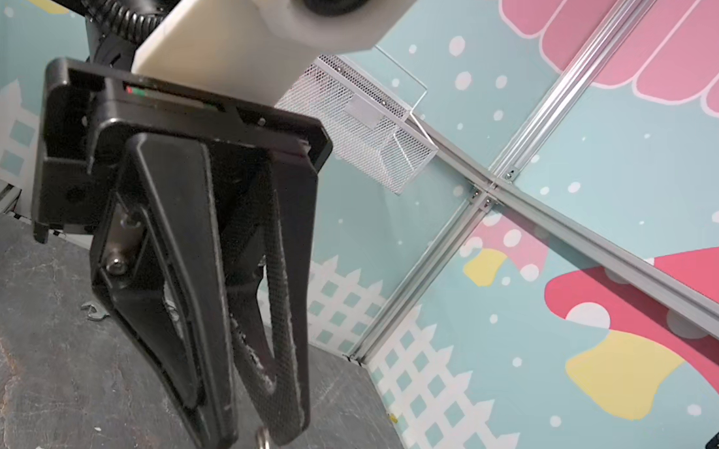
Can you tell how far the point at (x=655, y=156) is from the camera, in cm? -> ~73.2 cm.
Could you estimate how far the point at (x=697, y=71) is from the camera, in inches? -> ~29.3 in.
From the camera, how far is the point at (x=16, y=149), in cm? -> ~59.4 cm.
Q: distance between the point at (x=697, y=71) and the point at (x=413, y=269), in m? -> ~0.499 m.
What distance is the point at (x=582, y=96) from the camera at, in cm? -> ~87.3 cm.
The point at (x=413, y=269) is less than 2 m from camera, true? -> Yes.
